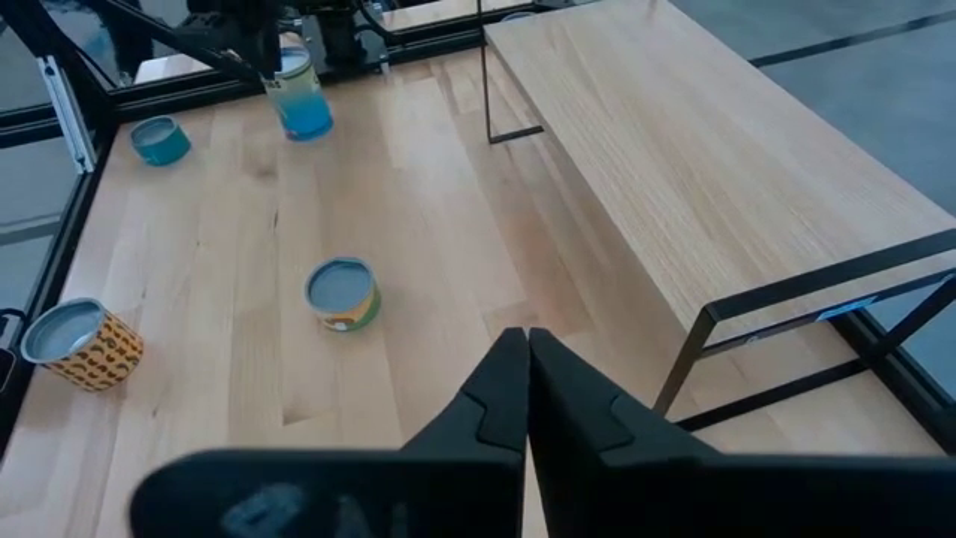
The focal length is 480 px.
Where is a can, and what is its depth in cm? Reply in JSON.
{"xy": [81, 342], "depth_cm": 39.9}
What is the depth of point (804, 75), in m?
2.232
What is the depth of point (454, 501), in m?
0.034
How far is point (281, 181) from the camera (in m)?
0.602
